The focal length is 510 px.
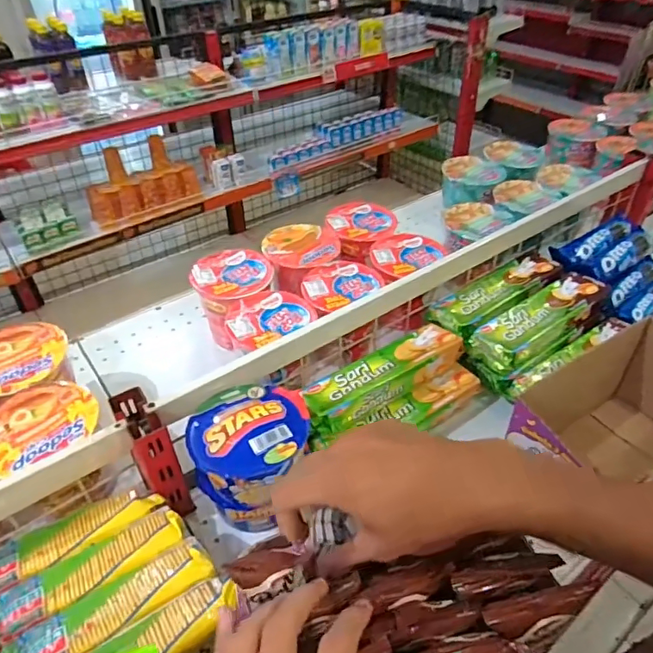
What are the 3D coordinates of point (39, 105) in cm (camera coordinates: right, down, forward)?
(-78.0, -60.0, 138.1)

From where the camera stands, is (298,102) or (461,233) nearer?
(461,233)

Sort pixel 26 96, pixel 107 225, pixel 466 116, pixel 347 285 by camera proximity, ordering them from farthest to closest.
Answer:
pixel 466 116 → pixel 107 225 → pixel 26 96 → pixel 347 285

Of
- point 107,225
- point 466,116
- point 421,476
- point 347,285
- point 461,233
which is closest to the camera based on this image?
point 421,476

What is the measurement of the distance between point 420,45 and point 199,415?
196.1 centimetres

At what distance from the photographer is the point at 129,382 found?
658 millimetres

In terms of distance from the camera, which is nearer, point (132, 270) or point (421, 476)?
point (421, 476)

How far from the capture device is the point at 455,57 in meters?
2.07

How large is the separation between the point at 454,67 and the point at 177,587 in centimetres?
220.5

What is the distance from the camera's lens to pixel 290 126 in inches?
84.92

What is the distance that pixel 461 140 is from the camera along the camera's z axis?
2.08 metres

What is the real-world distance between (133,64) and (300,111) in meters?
0.68

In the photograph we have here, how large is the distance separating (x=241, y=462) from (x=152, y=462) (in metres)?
0.09

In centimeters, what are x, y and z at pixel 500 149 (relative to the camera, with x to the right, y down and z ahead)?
(31.9, -32.5, 93.4)

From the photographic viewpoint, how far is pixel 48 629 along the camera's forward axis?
38.3 centimetres

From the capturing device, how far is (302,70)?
69.20 inches

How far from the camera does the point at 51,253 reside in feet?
4.98

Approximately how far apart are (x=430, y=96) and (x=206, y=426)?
7.676 feet

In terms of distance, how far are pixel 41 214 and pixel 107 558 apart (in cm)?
133.1

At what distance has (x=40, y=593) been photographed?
0.41m

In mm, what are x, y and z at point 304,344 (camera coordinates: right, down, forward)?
(-25, 20, 569)

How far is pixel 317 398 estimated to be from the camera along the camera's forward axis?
0.54 m

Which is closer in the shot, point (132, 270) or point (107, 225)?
point (107, 225)
